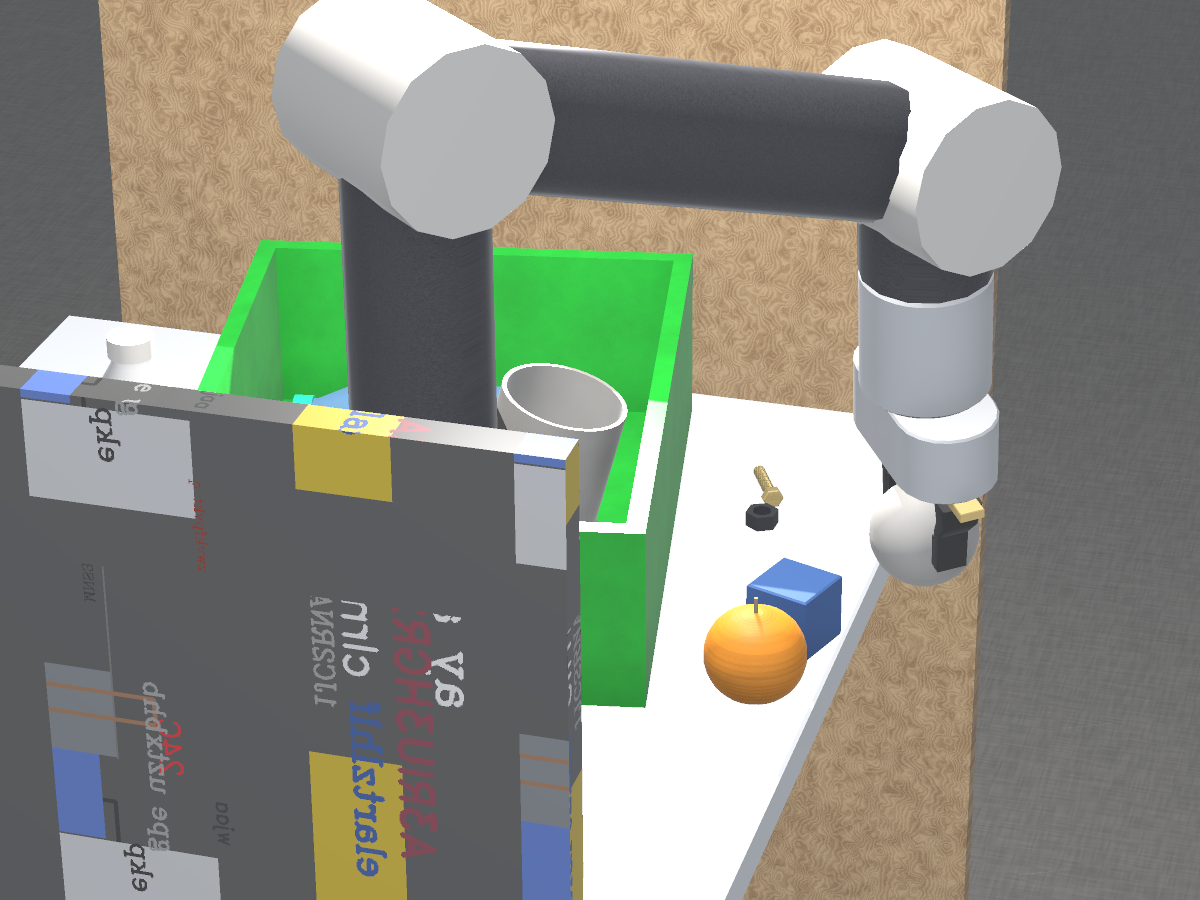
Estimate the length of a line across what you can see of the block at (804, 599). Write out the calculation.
True size ≈ 6.1 cm
Edge pixels: (770, 568), (840, 633)
Apparent size = √((840 - 770)² + (633 - 568)²) = 96 px
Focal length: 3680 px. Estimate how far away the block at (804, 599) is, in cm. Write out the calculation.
Distance from the camera = focal length · true size / apparent size = 3680 · 6.1 / 96 = 233.8 cm
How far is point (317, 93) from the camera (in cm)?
177.9
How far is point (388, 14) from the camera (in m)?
1.78
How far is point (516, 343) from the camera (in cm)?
255.3
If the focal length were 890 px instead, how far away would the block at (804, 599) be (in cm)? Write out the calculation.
Distance from the camera = focal length · true size / apparent size = 890 · 6.1 / 96 = 56.6 cm
